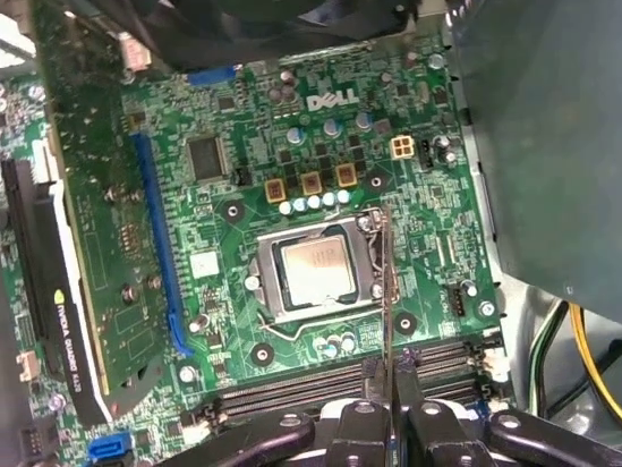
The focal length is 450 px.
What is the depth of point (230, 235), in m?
0.230
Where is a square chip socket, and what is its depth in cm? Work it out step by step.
Location: (318, 269)
Edges: (310, 224), (332, 313)
Size in pixels = √((332 - 310)² + (313 - 224)²) = 92 px
Actual size ≈ 4.6 cm
Distance from the camera = focal length · actual size / size in pixels = 450 · 4.6 / 92 = 22.5 cm
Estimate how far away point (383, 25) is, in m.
0.175
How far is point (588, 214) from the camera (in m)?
0.146
